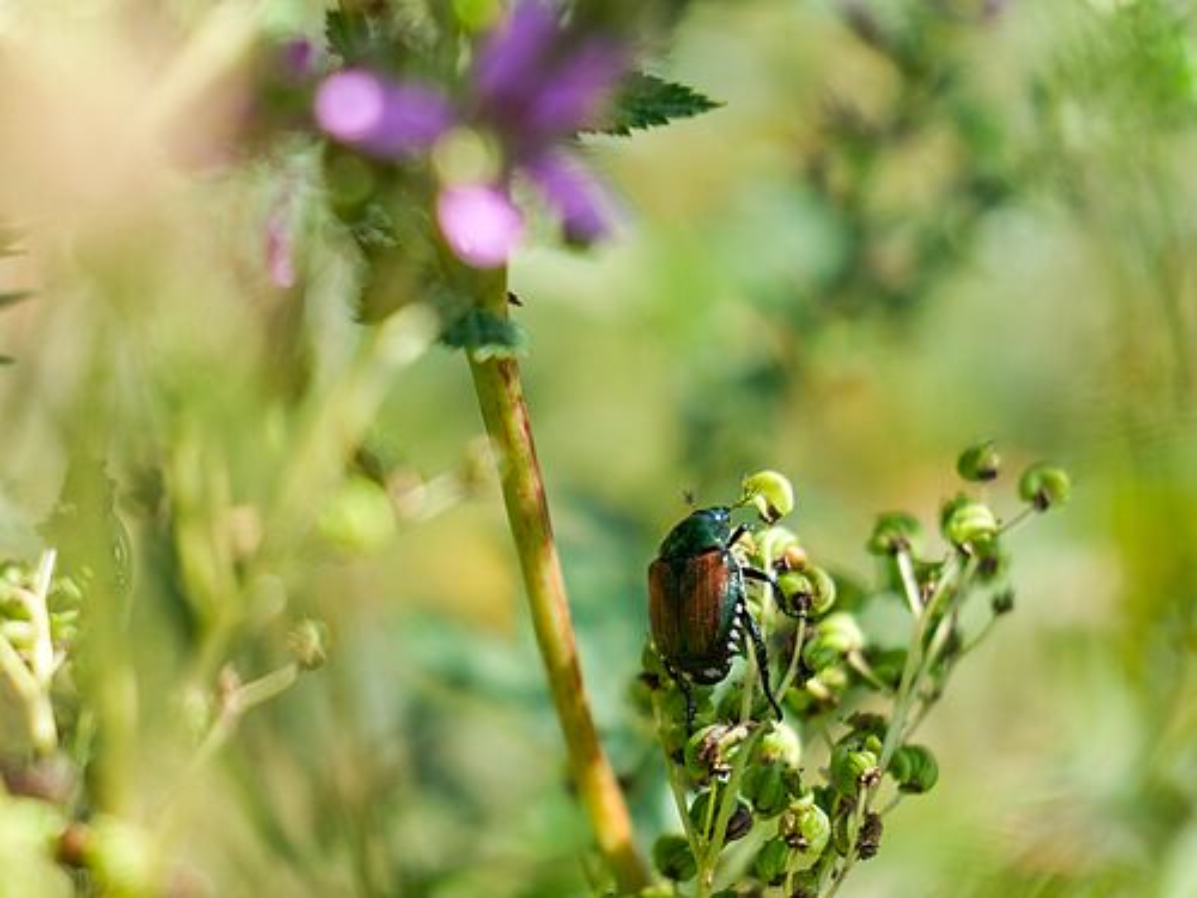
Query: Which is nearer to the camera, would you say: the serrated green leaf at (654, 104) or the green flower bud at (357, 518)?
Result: Pretty sure it's the serrated green leaf.
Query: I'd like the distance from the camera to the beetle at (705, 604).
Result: Roughly 18.1cm.
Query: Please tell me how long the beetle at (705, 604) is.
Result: Around 1.3cm long.
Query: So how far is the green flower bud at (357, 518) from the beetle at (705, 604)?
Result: About 3.2cm apart.
